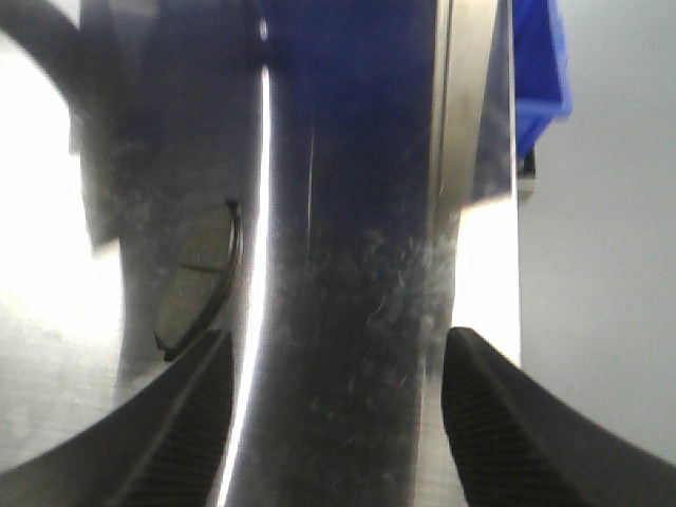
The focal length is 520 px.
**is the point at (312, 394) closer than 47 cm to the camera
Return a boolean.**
True

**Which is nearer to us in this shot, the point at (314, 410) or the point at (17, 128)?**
The point at (314, 410)

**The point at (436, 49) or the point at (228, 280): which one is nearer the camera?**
The point at (228, 280)

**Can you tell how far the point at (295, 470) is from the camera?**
29.4 cm

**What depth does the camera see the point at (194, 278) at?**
33.8 cm

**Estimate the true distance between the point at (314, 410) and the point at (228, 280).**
9.9 cm

